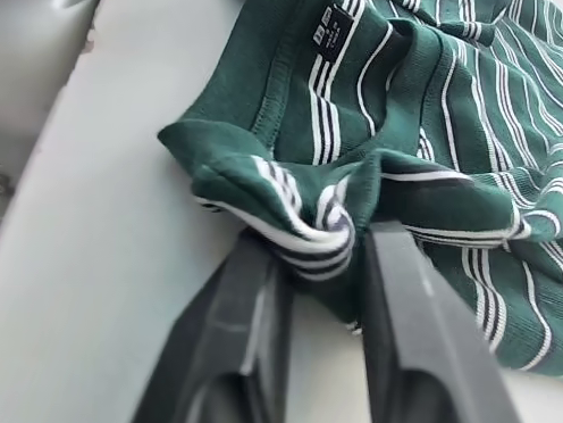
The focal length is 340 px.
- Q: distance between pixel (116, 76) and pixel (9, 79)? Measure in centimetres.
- Roughly 3.7 centimetres in a straight line.
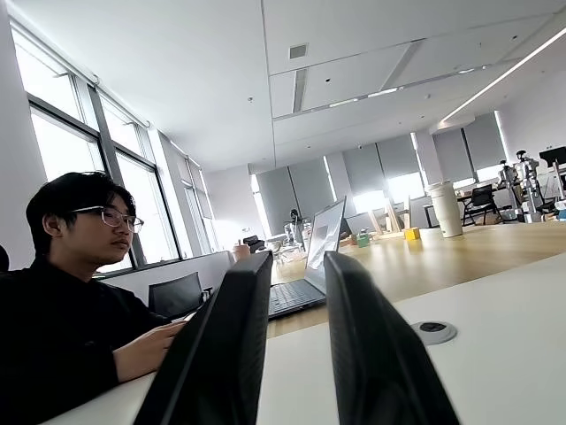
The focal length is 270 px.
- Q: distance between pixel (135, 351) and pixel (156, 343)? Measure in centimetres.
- Roughly 3.1 centimetres in a straight line.
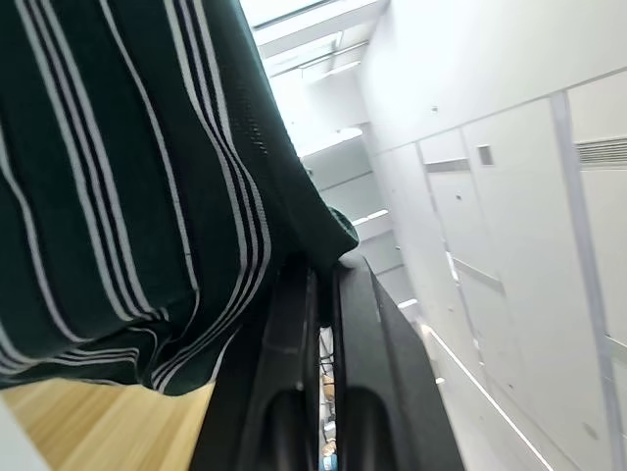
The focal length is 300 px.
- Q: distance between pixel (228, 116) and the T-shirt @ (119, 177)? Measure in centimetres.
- Roughly 3.4 centimetres in a straight line.
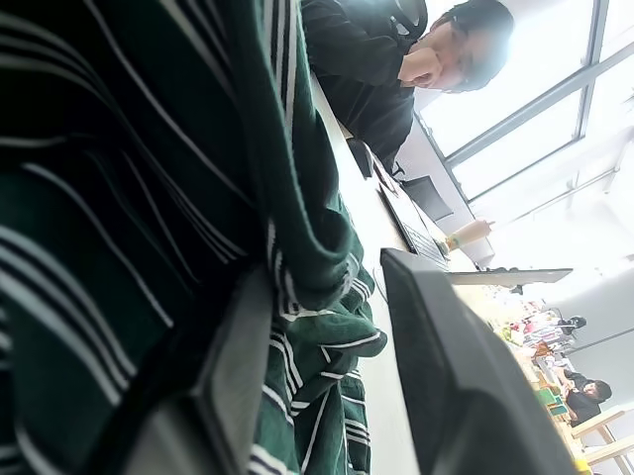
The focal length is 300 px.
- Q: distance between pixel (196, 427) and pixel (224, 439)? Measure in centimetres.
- Roughly 0.8 centimetres in a straight line.
